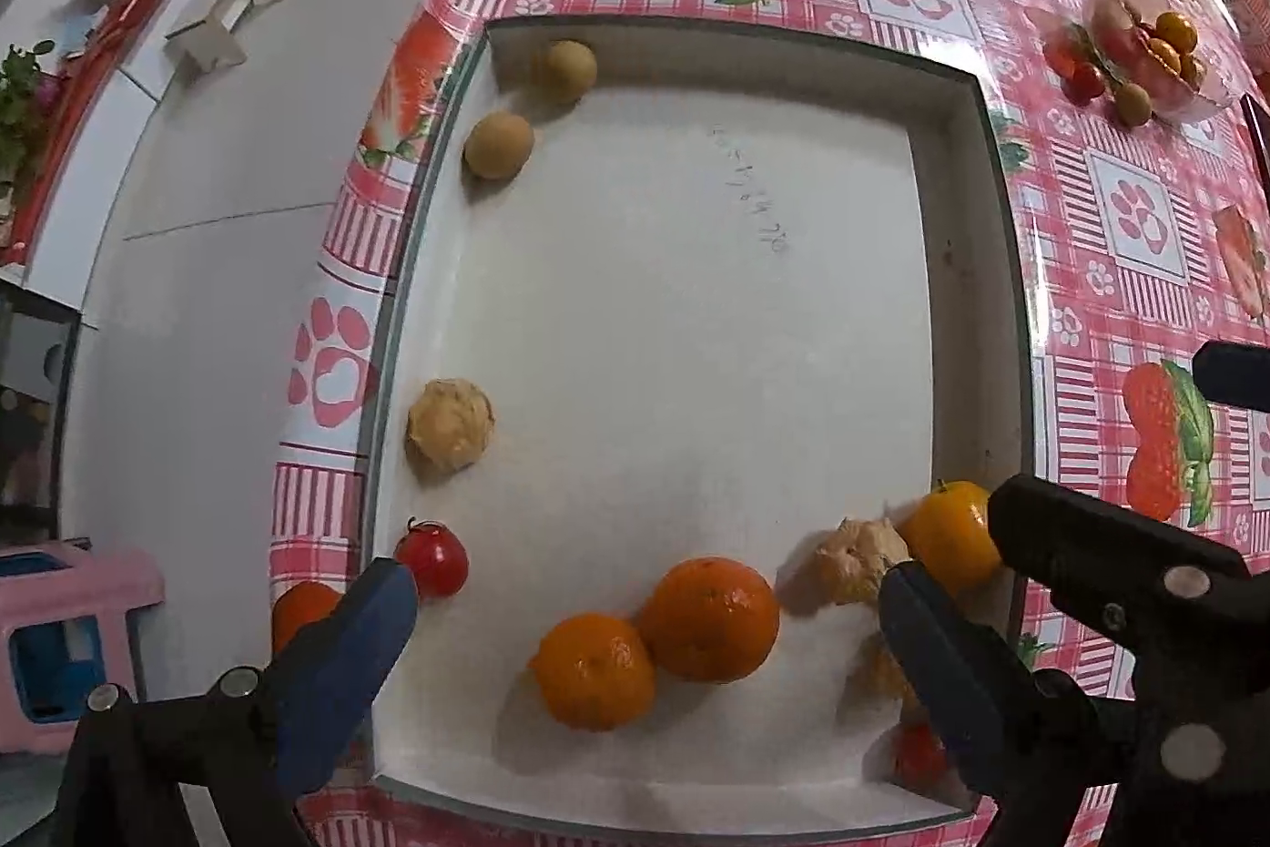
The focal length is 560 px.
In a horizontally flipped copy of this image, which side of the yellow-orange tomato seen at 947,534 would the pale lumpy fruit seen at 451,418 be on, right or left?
Right.

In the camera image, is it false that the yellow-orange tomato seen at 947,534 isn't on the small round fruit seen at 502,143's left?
No.

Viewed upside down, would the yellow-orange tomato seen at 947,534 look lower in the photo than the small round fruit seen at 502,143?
No.

